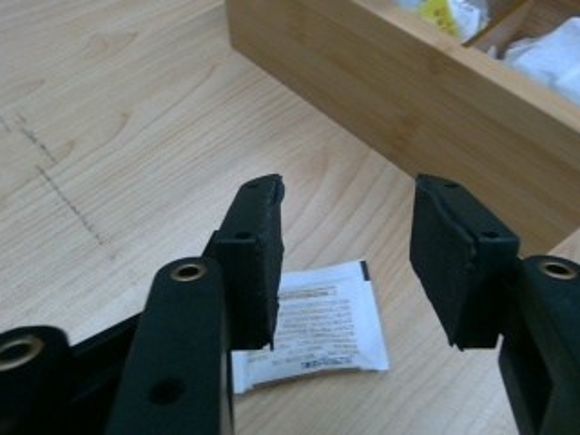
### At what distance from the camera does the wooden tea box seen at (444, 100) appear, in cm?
That's 16.5 cm.

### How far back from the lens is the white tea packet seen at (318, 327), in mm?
Approximately 163 mm.

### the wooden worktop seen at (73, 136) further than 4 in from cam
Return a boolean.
True

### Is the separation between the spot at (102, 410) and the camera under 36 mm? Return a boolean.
False

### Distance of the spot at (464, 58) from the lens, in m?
Depth: 0.150 m.

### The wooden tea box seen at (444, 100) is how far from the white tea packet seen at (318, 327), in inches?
I'd say 4.4 in.

